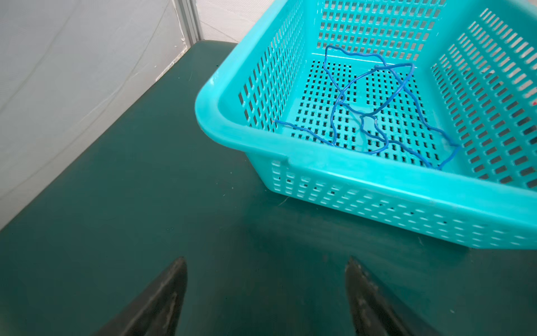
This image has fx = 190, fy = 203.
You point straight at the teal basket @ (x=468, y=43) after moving 26.5 centimeters to the right and 10.6 centimeters up.
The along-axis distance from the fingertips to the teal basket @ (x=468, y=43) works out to 21.4 centimeters.
